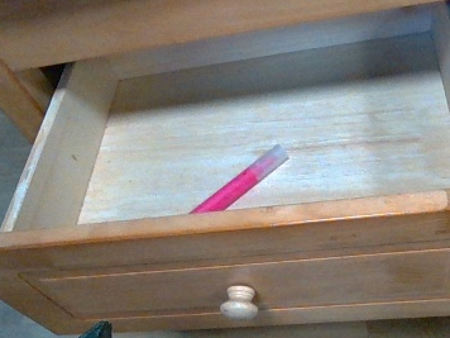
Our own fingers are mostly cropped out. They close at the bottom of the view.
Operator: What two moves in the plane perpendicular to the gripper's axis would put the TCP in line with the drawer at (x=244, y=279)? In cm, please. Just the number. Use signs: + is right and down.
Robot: [-2.4, 12.2]
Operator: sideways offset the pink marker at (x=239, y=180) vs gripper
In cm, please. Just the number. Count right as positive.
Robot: -3.3
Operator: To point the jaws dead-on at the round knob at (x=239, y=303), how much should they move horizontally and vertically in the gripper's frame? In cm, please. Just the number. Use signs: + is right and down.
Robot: [-2.7, 13.6]
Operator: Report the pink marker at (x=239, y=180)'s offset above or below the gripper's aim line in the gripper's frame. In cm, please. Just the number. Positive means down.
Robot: 11.1
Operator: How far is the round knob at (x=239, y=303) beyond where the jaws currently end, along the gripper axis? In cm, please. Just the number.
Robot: 17.6
